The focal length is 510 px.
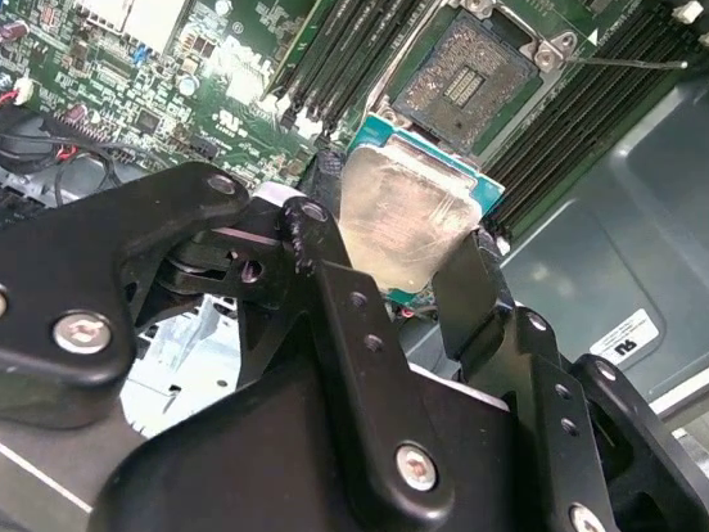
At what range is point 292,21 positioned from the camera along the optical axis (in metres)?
0.246

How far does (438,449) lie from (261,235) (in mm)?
59

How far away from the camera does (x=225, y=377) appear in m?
0.282

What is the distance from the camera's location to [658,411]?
0.604 feet

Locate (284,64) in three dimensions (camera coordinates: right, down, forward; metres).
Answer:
(-0.032, -0.091, 0.227)

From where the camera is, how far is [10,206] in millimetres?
241

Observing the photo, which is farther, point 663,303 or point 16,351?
point 663,303

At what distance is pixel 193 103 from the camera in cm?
27.3

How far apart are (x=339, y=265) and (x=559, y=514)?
0.052 meters

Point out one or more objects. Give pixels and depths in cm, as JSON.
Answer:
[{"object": "cpu", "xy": [403, 219], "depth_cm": 14.5}]

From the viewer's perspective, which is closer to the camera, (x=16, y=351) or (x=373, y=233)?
(x=16, y=351)

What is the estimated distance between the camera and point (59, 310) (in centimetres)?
6.2

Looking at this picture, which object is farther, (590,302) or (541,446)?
(590,302)

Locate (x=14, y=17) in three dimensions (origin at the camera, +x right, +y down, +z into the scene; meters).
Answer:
(-0.169, -0.123, 0.249)

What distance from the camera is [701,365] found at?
0.177 metres

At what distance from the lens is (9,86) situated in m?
0.270

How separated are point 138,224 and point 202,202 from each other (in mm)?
15

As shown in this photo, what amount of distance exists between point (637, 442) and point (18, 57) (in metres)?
0.315
